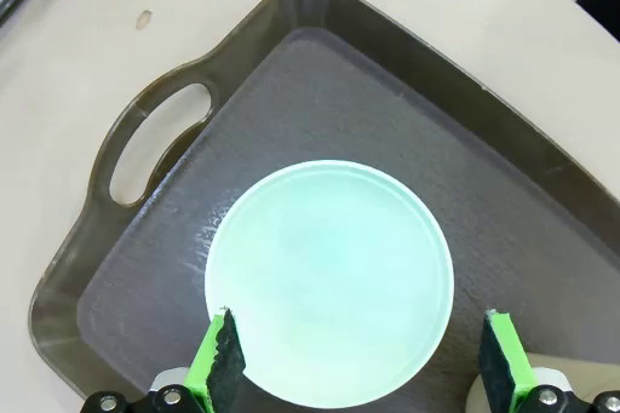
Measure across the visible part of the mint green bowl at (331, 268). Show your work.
Real size ~ 11.2 cm
Edges: (268, 177), (395, 388)
Size in the image = sqrt((395 - 268)**2 + (388 - 177)**2) = 246 px
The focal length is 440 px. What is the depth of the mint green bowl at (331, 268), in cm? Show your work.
Distance from the camera = focal length * real size / size in the image = 440 * 11.2 / 246 = 20.0 cm
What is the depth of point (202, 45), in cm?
25.9
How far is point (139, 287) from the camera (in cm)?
22.9
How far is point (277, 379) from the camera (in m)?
0.181
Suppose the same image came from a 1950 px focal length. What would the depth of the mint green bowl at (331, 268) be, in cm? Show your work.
Distance from the camera = focal length * real size / size in the image = 1950 * 11.2 / 246 = 88.8 cm
